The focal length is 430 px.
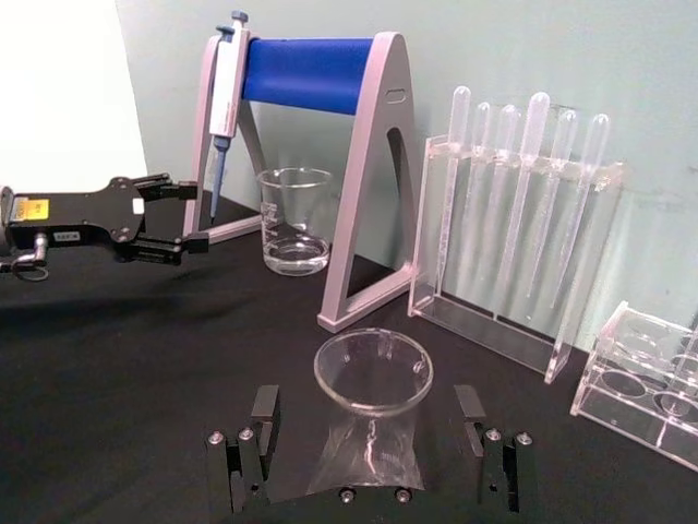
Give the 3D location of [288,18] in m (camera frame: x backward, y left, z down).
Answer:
(-0.567, 0.077, -0.325)

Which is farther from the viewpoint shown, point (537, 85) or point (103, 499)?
point (537, 85)

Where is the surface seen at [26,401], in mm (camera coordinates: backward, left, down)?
(-335, 252, 109)

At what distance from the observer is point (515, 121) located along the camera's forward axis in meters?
0.346

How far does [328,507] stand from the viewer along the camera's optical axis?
0.323 feet

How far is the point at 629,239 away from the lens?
0.362 m

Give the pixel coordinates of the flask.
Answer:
(374,372)

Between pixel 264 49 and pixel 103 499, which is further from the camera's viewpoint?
pixel 264 49

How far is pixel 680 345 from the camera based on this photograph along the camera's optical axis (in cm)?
35.1

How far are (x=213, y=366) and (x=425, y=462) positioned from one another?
197 millimetres

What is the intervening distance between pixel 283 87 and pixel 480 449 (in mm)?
423

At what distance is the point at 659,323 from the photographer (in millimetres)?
356

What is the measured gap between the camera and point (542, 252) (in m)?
0.414

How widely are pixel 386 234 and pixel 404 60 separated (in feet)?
0.758

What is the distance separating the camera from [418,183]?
1.508 feet

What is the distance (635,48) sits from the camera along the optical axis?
1.051 feet

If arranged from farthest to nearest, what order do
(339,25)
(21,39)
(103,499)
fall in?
(21,39)
(339,25)
(103,499)

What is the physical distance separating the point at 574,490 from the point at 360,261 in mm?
365
